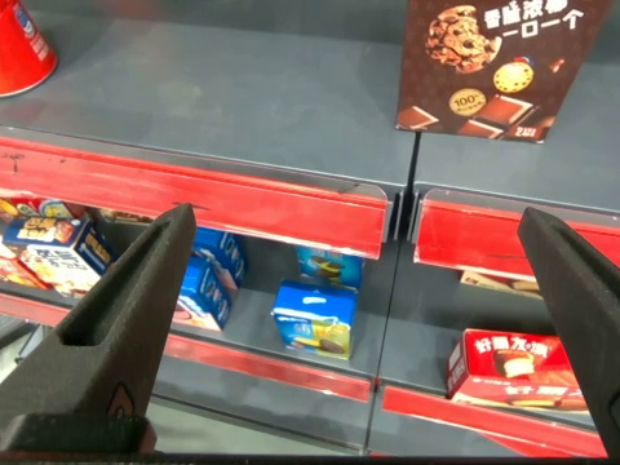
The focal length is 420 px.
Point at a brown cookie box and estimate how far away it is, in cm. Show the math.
Pixel: (495, 65)
Opposite edges: (402, 59), (577, 72)
Apparent span = √((577 − 402)² + (72 − 59)²) = 175 px
Physical span ≈ 9.0 cm
Depth = focal length × physical span / apparent span = 420 × 9.0 / 175 = 21.6 cm
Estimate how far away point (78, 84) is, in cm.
32.2
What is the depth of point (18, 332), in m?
1.20
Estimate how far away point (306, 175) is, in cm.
26.0
